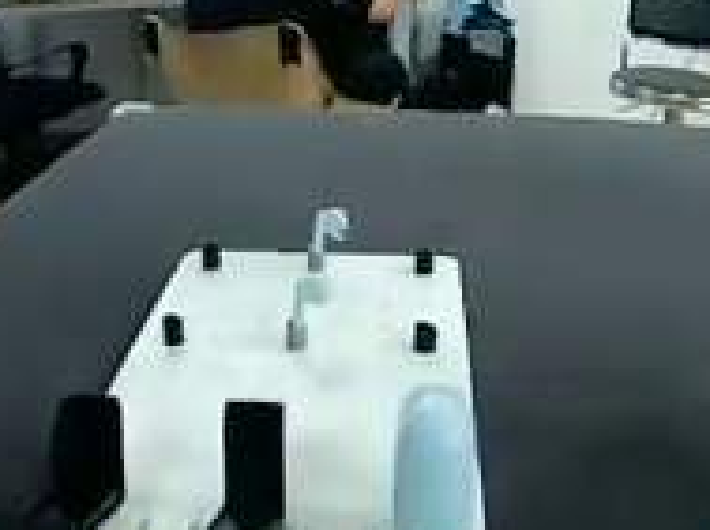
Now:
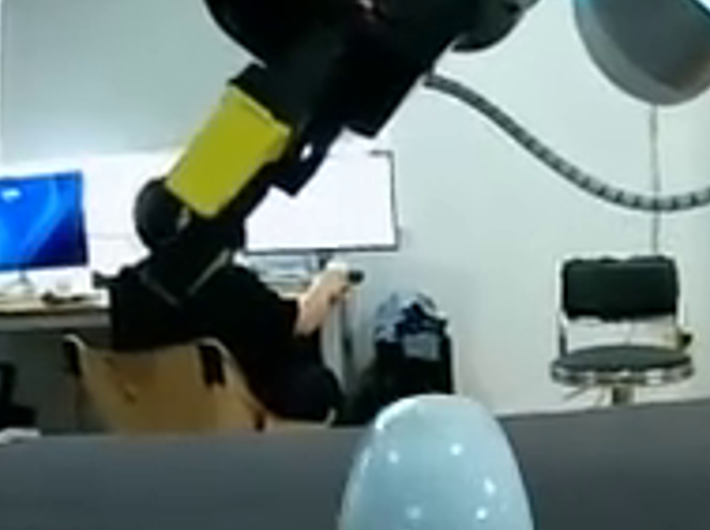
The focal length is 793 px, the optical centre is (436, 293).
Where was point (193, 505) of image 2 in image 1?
[312, 167]
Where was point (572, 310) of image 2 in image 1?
[637, 28]
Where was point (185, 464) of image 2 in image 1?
[299, 133]
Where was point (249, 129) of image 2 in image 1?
out of view
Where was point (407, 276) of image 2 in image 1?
out of view
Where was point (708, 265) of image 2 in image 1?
out of view
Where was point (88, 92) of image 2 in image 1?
out of view
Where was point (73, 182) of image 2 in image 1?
out of view
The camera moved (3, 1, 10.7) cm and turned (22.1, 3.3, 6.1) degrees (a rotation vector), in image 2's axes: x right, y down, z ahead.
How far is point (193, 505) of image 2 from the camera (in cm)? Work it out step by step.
Same point in image 1: (312, 167)
Lens distortion: too large to triangulate
Depth ~ 48.9 cm
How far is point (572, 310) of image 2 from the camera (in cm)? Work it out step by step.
Same point in image 1: (637, 28)
Lens distortion: too large to triangulate
Depth ~ 205.6 cm
